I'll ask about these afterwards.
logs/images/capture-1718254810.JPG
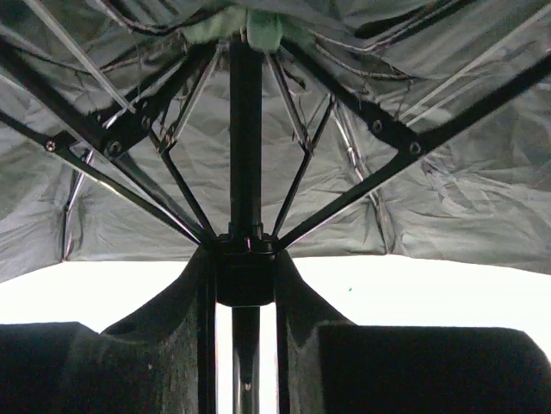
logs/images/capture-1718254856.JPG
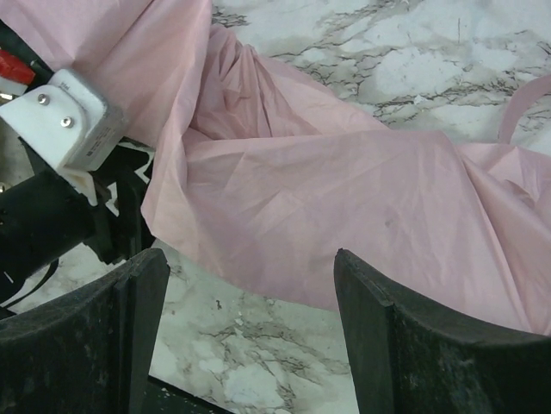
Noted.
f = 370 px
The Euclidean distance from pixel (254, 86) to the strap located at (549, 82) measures 8.8 inches.
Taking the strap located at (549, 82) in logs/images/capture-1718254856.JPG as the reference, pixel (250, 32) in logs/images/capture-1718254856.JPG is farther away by 3.7 inches.
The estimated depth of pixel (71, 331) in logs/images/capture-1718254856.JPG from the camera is 3.0 inches.
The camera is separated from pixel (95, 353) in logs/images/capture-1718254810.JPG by 1.3 inches.
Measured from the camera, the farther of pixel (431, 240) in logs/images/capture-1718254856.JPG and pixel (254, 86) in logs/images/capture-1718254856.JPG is pixel (254, 86) in logs/images/capture-1718254856.JPG.
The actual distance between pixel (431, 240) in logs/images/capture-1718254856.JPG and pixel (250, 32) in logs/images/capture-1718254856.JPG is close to 11.1 inches.
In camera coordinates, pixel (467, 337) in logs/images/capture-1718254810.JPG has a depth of 1.3 inches.
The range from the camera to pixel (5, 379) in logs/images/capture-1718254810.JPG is 1.2 inches.
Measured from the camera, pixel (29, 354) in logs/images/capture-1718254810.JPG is 1.2 inches away.
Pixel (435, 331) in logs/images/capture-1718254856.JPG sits 2.7 inches from the camera.
